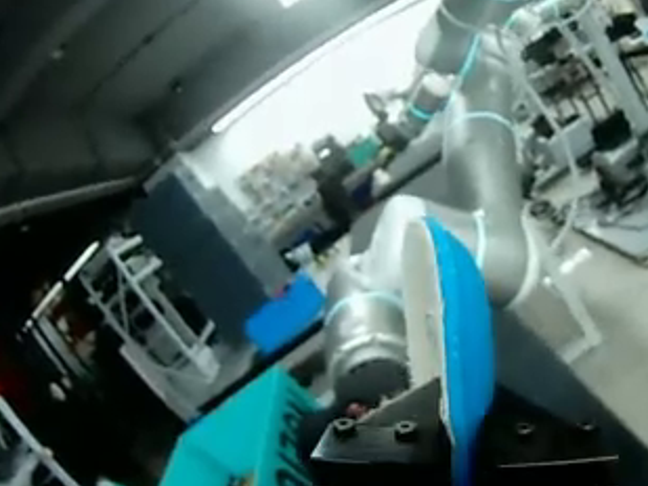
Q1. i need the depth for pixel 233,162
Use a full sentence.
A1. In this image, the depth of pixel 233,162 is roughly 5.33 m.

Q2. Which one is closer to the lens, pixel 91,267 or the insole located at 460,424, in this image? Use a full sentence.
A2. Comparing how far pixel 91,267 and the insole located at 460,424 are from the camera, the nearer is the insole located at 460,424.

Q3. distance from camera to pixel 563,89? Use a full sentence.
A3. Pixel 563,89 appears at a camera distance of 3.34 m.

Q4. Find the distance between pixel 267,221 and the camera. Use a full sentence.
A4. The estimated depth of pixel 267,221 from the camera is 5.50 m.

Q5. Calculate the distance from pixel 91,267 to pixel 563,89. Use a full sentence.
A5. Pixel 563,89 lies at a distance from pixel 91,267 of about 4.73 m.

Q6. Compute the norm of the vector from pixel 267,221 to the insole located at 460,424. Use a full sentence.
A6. Taking depth into account, pixel 267,221 and the insole located at 460,424 are 5.48 m apart.

